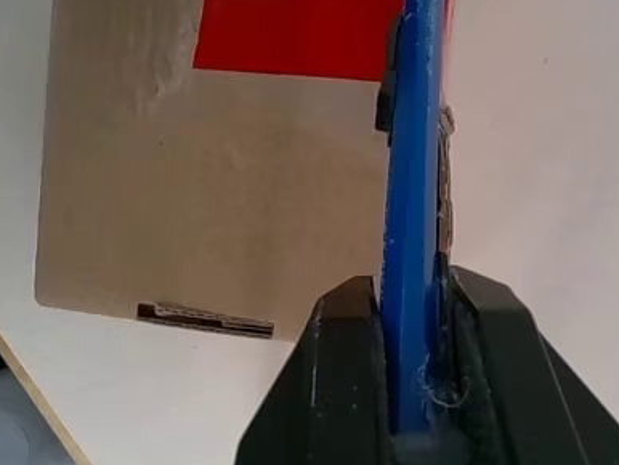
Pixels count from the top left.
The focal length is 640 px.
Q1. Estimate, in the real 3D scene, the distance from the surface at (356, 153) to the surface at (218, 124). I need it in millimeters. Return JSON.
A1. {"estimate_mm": 32}

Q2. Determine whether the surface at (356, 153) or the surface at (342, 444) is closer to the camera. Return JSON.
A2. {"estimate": "surface at (342, 444)"}

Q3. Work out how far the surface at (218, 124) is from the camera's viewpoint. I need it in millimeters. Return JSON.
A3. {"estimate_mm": 145}

